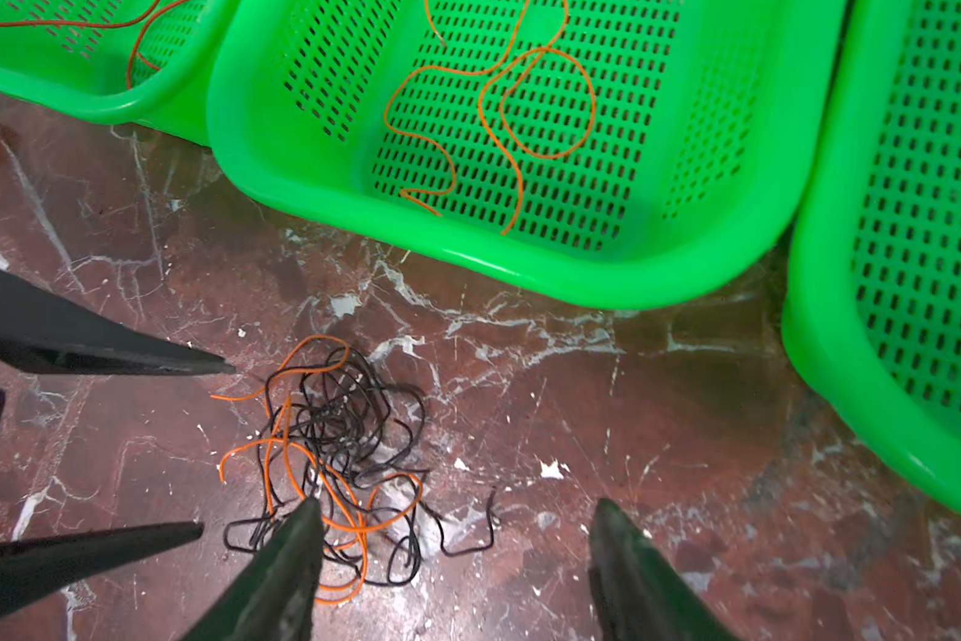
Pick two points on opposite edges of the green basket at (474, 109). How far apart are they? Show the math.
True size ≈ 26.0 cm
Opposite edges: (208, 109), (822, 109)
Size in the image = 822 − 208 = 614 px
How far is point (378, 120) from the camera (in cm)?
29.8
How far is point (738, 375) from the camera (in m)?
0.214
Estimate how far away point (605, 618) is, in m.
0.088
